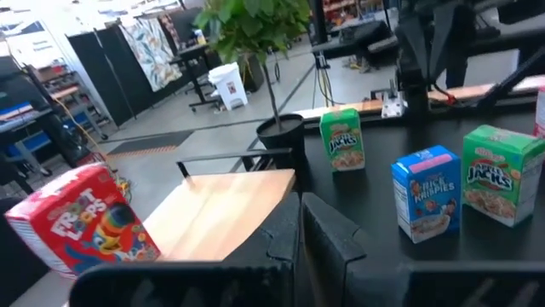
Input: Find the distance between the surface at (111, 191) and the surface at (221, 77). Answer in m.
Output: 3.868m
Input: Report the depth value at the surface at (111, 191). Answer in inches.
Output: 10.6in
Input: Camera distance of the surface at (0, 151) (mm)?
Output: 2432mm
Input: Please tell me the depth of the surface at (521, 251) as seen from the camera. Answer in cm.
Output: 34.0cm
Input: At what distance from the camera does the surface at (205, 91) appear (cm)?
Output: 494.0cm
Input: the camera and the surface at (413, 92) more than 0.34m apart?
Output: yes
